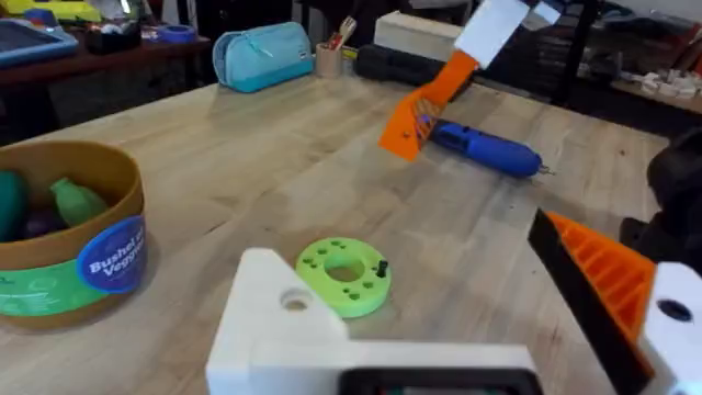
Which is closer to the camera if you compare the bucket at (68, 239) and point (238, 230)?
Going with the bucket at (68, 239).
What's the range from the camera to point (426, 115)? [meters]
I'd estimate 0.418 meters.
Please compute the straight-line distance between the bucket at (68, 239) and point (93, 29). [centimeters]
About 100.1 centimeters, straight-line.
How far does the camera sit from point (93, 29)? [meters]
Maybe 1.014 meters.
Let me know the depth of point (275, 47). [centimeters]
Around 72.6 centimeters.
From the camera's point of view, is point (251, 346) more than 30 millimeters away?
Yes.
